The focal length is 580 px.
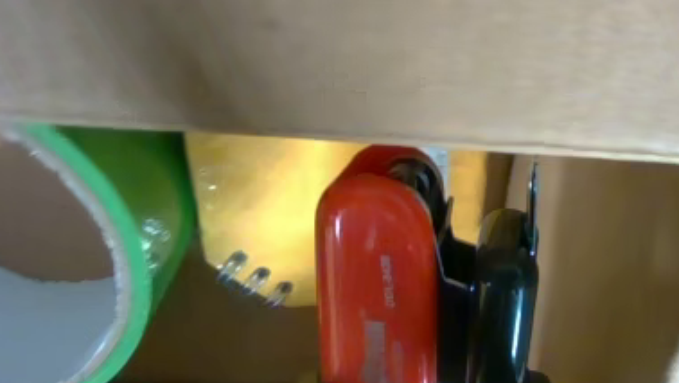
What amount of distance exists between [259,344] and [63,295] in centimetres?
6.1

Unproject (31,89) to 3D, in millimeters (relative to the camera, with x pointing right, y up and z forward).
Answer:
(-33, 11, 68)

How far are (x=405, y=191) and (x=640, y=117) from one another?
29 millimetres

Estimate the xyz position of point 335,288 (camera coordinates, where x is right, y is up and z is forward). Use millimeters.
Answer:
(0, -12, 73)

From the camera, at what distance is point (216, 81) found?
6.6 cm

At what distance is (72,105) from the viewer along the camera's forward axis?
0.224 feet

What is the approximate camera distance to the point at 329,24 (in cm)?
6.3

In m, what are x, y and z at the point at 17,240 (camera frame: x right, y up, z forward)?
(-0.094, -0.014, 0.187)

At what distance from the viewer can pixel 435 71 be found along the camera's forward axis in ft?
0.21

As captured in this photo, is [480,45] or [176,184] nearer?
[480,45]

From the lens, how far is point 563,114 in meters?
0.07

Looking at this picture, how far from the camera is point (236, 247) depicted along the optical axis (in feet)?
0.56

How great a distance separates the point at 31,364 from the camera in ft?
0.53

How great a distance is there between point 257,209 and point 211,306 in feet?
0.17

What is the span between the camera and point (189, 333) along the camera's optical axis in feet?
0.67

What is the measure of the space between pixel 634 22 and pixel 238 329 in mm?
168

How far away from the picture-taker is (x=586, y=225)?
13.5cm

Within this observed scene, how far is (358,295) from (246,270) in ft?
0.36

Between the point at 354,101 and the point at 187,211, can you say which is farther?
the point at 187,211

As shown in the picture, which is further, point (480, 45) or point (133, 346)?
point (133, 346)

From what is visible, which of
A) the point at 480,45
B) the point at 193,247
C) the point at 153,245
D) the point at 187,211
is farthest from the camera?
the point at 193,247

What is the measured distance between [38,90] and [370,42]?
0.04 metres

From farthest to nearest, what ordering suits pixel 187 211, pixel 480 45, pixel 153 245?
pixel 187 211 > pixel 153 245 > pixel 480 45
